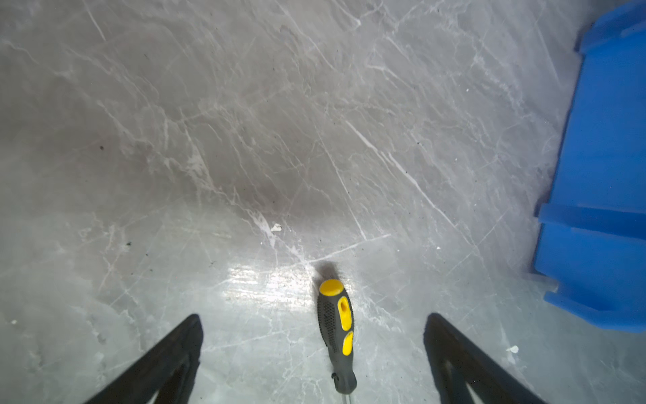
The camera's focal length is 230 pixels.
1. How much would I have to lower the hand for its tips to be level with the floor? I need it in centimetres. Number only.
8.2
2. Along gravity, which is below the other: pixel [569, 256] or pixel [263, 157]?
pixel [263, 157]
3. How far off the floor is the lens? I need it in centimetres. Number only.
17.0
